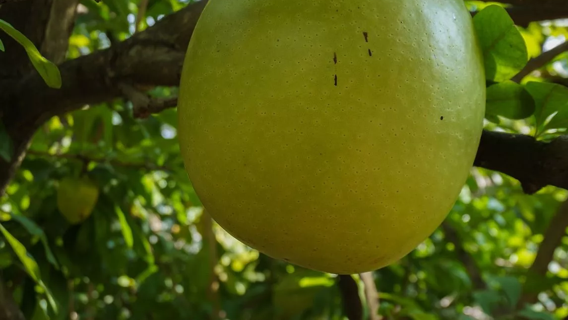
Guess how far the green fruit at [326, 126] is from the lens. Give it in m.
I'd estimate 0.471 m.
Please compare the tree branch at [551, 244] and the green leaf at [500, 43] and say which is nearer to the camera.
It looks like the green leaf is nearer.
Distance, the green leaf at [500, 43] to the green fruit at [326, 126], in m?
I get 0.147 m.
